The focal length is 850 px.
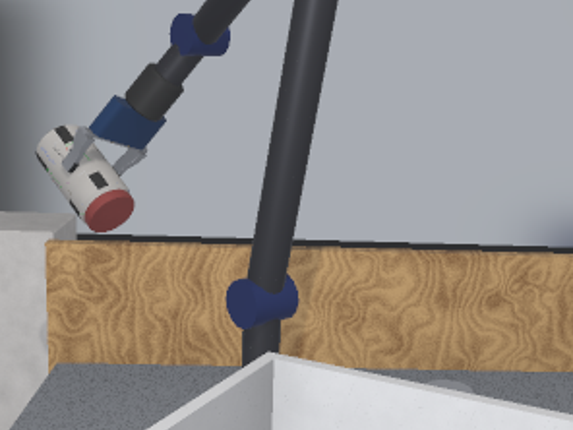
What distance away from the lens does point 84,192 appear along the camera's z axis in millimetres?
1143

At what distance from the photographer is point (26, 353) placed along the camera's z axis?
66.73 inches

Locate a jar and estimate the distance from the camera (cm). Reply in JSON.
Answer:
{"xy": [86, 183], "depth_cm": 114.7}

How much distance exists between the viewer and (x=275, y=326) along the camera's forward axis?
0.923 m

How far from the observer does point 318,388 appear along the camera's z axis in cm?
73.4

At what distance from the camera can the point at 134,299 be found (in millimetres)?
1166

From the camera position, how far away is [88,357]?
1.182 m
